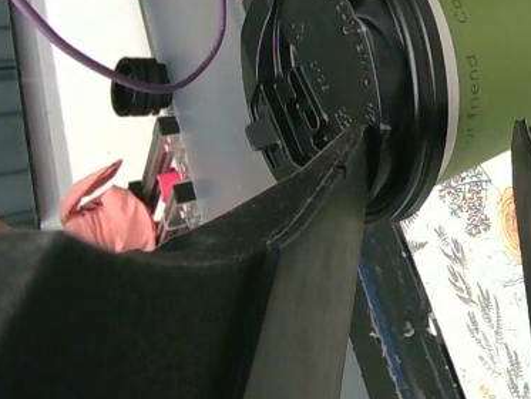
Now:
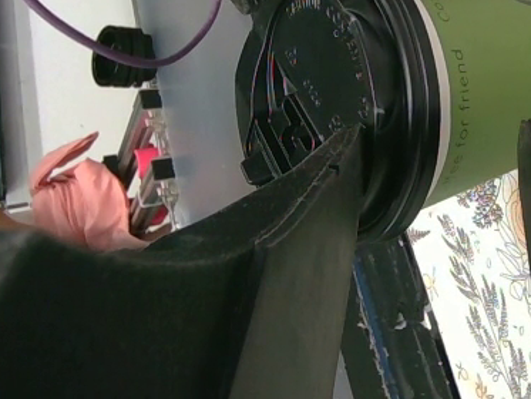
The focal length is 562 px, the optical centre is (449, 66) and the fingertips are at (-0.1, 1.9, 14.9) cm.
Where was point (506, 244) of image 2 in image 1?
[495, 252]
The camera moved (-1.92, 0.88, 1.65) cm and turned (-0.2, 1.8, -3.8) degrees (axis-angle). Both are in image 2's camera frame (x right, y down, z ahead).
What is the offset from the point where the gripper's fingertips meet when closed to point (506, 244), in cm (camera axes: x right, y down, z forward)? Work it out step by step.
Match in image 1: (495, 252)
Lens distortion: small
Corrected for the turn = (495, 252) rotated by (0.2, -1.8, 3.8) degrees = (465, 252)
Parallax in x = 465 − 506 = -41 px
Pixels from centre = 465 − 449 = 16 px
Depth = (focal length × move right − pixels from centre × move ahead) ÷ parallax = (562 × (-1.92) − 16 × 1.65) ÷ (-41) = (-1079.04 − 26.4) ÷ (-41) = -1105.44 ÷ (-41) = 27.0 cm
Right of the camera = (x − centre x) × depth ÷ focal length = (506 − 449) × 27.0 ÷ 562 = 2.7 cm
Down from the camera = (y − centre y) × depth ÷ focal length = (244 − 66) × 27.0 ÷ 562 = 8.6 cm
From the fingertips = (right, down, depth) − fingertips = (2.7, 8.6, 27.0) − (-0.1, 1.9, 14.9) = (2.8, 6.7, 12.1) cm
Between the fingers? no
